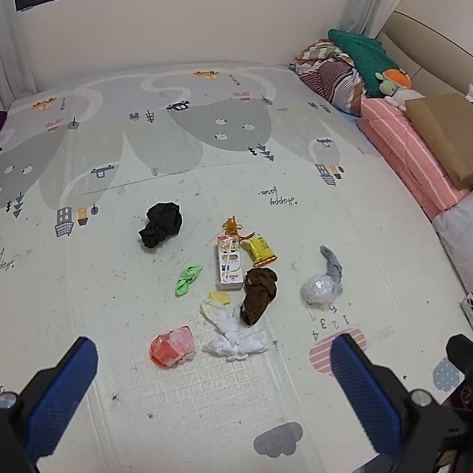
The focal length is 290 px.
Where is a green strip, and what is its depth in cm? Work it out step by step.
Pixel: (187, 278)
Endpoints: (175, 295), (196, 265)
Apparent size = √((196 - 175)² + (295 - 265)²) = 37 px
True size ≈ 8.0 cm
Depth = focal length · true size / apparent size = 290 · 8.0 / 37 = 62.7 cm
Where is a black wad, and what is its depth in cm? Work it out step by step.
Pixel: (161, 224)
Endpoints: (140, 235), (180, 211)
Apparent size = √((180 - 140)² + (235 - 211)²) = 47 px
True size ≈ 10.7 cm
Depth = focal length · true size / apparent size = 290 · 10.7 / 47 = 66.0 cm
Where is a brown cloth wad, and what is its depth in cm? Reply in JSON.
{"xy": [260, 294], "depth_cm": 58.7}
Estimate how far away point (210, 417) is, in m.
0.503
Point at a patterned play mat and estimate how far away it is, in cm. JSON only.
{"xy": [193, 423], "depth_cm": 49.3}
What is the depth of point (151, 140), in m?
0.887
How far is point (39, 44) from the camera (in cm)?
89.5
